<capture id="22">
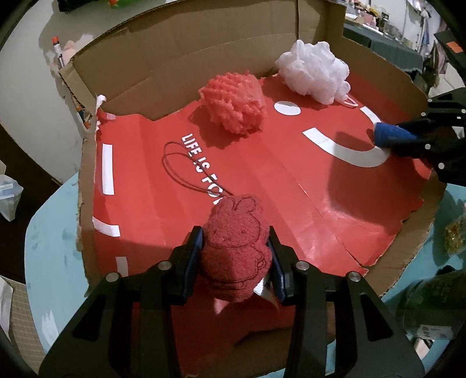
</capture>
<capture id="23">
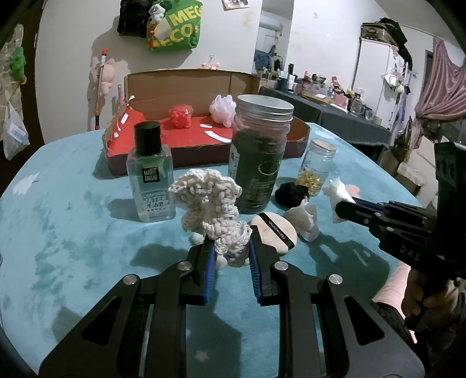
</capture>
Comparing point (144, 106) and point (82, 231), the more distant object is point (144, 106).
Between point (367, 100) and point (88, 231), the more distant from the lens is point (367, 100).
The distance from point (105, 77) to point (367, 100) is 238 cm.
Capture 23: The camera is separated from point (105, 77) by 76 cm.
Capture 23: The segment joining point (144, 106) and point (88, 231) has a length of 37 cm.
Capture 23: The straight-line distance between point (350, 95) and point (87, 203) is 208 cm.
